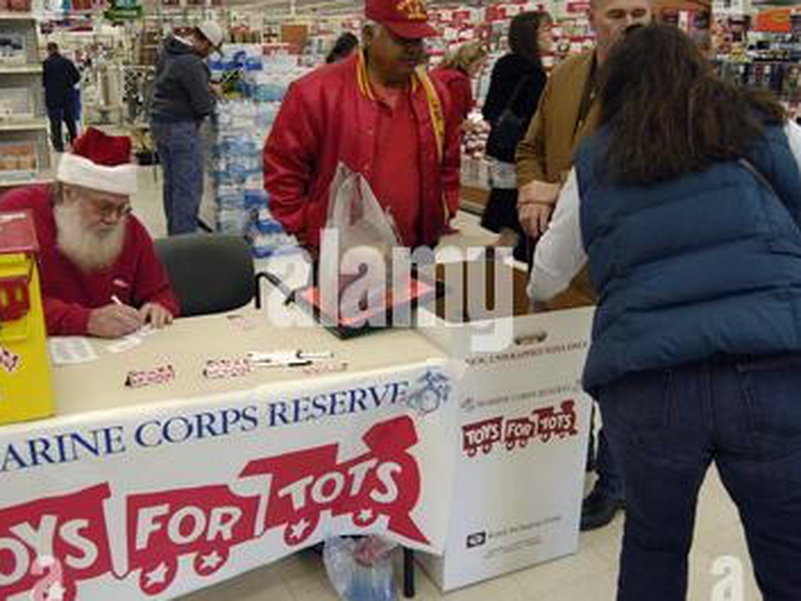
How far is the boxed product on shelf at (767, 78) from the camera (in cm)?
374.6
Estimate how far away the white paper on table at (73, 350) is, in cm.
218.6
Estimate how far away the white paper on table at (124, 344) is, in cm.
225.8
